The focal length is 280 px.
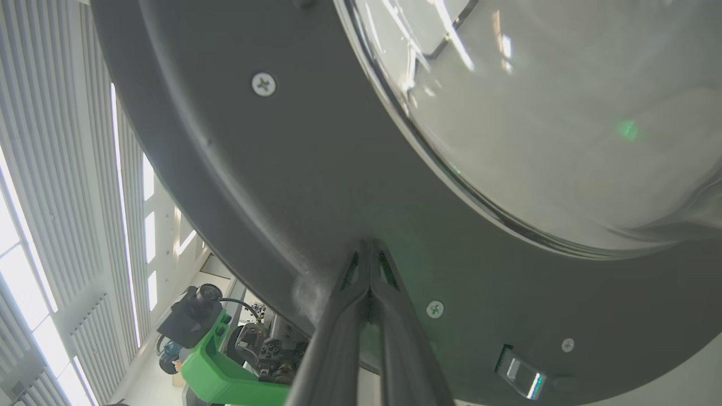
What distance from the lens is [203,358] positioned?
185mm

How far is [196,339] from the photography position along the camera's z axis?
20.3 centimetres
